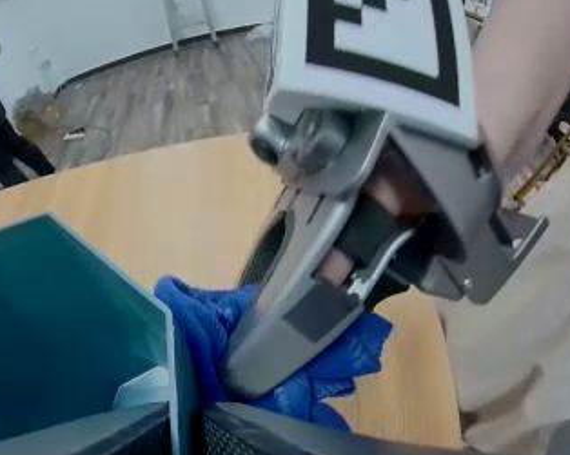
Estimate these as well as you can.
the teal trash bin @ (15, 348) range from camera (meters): 0.12
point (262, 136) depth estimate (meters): 0.14
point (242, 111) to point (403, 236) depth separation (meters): 2.09
